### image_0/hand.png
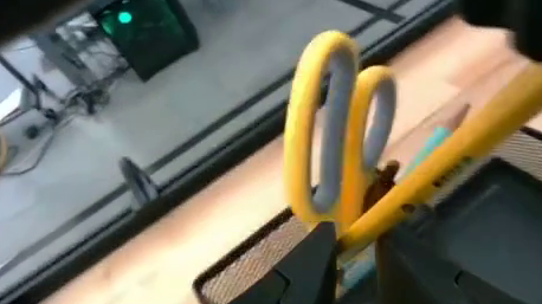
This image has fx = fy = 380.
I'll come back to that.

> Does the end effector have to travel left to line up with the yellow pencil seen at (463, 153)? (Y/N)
N
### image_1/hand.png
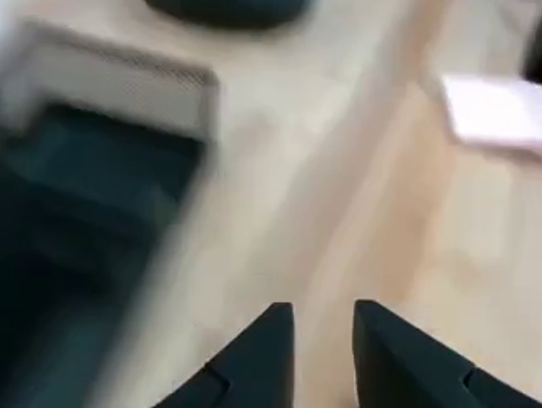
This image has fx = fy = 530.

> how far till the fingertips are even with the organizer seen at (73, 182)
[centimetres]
16.6 centimeters
